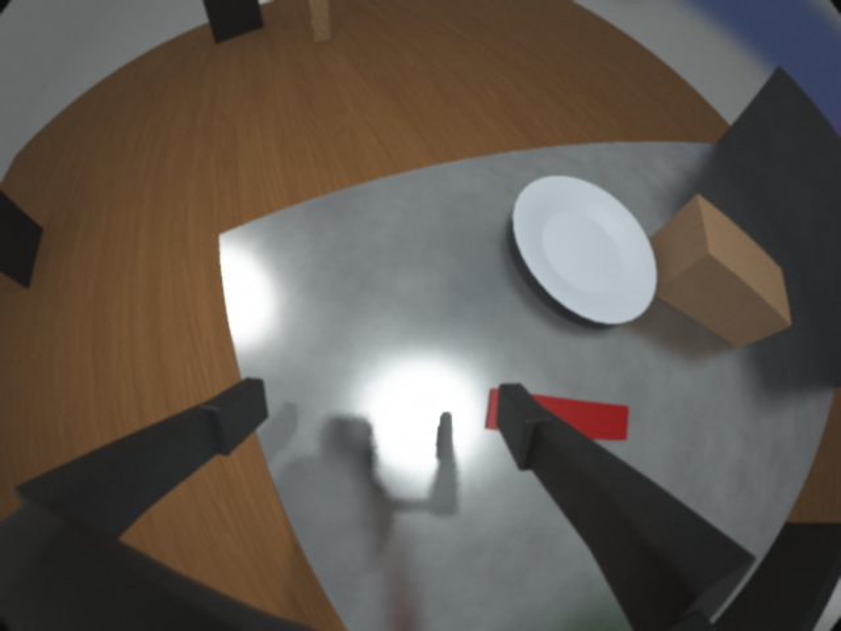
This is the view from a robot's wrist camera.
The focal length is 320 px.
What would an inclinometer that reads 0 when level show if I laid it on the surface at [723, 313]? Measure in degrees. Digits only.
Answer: 90
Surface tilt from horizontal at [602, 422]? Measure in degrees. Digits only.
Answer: 0
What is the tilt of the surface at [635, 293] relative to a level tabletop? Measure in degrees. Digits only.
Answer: 29
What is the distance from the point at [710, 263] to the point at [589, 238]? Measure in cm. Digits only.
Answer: 14.1
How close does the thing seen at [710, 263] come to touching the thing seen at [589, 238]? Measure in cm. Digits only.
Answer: 0.9
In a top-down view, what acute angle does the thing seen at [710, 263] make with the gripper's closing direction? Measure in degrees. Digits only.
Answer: 21
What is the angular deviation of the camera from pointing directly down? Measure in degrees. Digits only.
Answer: 20
